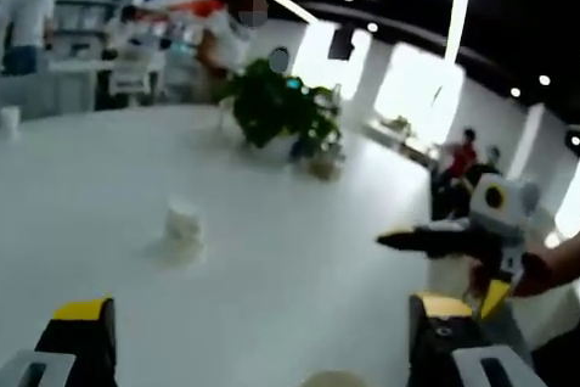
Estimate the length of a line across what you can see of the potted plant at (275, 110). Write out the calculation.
True size ≈ 38.0 cm
Endpoints: (229, 89), (340, 140)
Size in the image = √((340 − 229)² + (140 − 89)²) = 122 px
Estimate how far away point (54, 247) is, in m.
0.297
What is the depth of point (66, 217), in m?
0.361
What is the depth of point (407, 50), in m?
3.889
